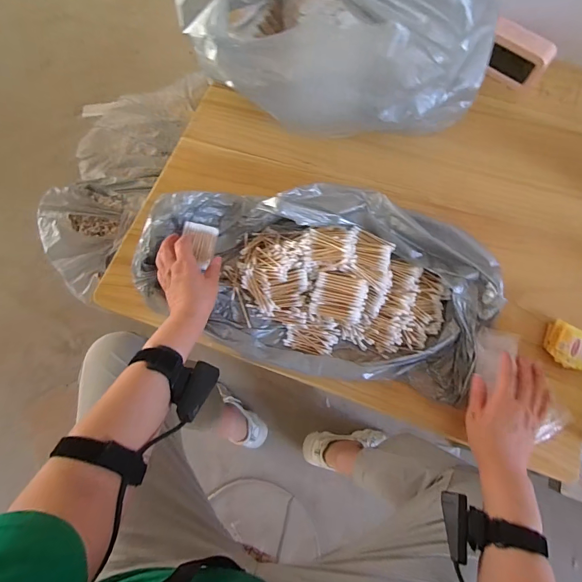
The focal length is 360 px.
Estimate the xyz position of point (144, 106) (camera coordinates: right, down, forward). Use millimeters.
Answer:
(-467, -592, 1144)

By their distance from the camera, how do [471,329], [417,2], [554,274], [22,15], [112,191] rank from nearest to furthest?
[417,2] < [471,329] < [554,274] < [112,191] < [22,15]

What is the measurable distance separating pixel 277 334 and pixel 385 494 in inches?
16.16

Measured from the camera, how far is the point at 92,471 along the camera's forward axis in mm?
345

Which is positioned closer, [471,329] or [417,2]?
[417,2]

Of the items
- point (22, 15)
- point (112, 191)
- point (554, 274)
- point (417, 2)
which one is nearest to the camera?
point (417, 2)

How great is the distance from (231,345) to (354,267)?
0.22 m

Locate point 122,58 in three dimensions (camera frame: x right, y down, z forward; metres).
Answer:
(-0.727, -1.003, 1.537)

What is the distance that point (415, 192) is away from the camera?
67.2cm

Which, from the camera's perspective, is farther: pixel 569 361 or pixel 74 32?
pixel 74 32

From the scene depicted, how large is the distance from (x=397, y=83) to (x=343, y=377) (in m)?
0.41

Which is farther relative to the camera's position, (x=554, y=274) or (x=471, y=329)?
(x=554, y=274)

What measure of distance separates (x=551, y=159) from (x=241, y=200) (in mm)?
567

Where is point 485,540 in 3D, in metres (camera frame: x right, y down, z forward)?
(0.221, 0.282, 0.417)

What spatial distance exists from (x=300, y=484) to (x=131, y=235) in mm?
785

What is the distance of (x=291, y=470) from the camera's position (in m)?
1.02

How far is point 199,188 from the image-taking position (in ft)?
2.33

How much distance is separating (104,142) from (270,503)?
1215 millimetres

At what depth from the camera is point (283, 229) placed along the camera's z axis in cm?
62.9

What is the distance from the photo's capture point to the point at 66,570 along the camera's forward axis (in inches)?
10.05

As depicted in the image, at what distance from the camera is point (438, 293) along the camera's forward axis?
0.56 meters

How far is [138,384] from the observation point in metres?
0.42

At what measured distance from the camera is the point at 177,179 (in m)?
0.69
